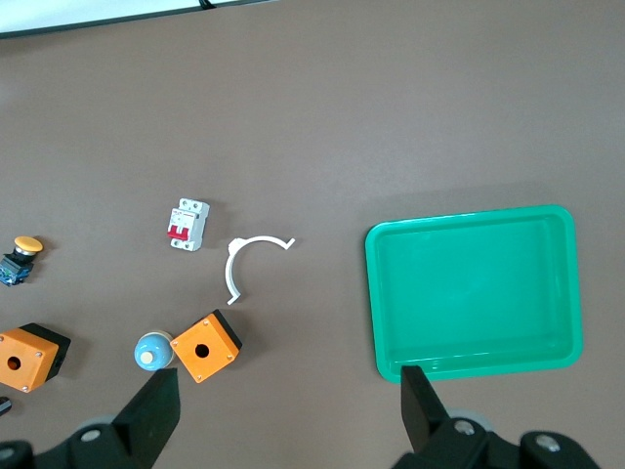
- Judging by the image, how wide do you think the green tray is?
- Roughly 0.333 m.
- depth from camera for the green tray
- Roughly 0.629 m.
